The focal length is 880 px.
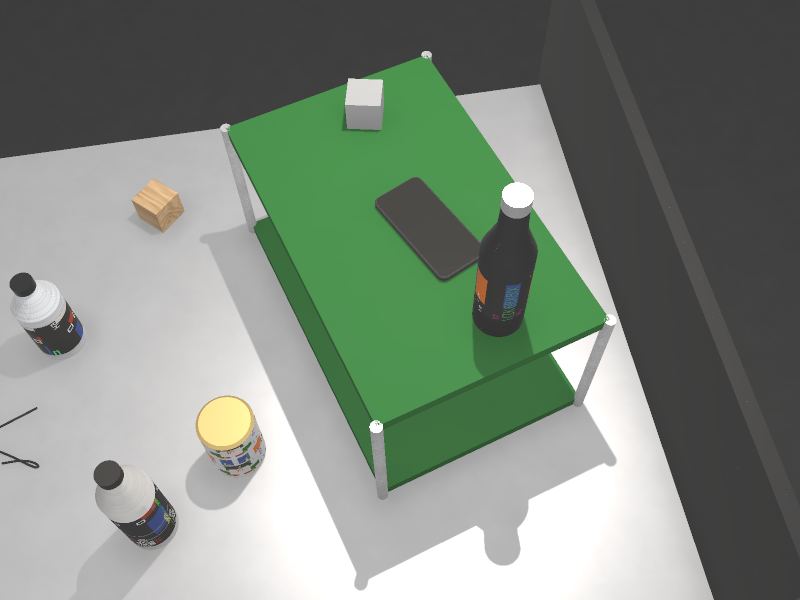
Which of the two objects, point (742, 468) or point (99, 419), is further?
point (99, 419)

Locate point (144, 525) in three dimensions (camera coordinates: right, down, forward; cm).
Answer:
(-30.6, 27.0, 106.0)

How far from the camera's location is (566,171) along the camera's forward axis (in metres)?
1.440

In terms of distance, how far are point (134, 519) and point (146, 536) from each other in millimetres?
68

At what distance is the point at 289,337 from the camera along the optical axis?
129.3 cm

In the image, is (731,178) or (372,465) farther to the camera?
(731,178)

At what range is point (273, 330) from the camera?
51.16 inches

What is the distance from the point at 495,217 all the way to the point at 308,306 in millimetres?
339

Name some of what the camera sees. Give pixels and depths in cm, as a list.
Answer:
- bottle [506, 265]: 89.5 cm

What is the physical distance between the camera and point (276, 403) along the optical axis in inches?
48.86

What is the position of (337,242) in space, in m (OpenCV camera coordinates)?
(-0.077, -0.071, 1.089)

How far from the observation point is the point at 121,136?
2519 mm

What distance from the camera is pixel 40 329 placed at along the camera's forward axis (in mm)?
1201

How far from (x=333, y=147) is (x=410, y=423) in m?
0.385

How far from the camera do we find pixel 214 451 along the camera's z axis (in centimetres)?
110.4

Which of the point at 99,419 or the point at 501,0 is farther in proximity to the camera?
the point at 501,0

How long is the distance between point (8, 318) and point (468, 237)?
0.713 metres

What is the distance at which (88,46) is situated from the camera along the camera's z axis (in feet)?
8.857
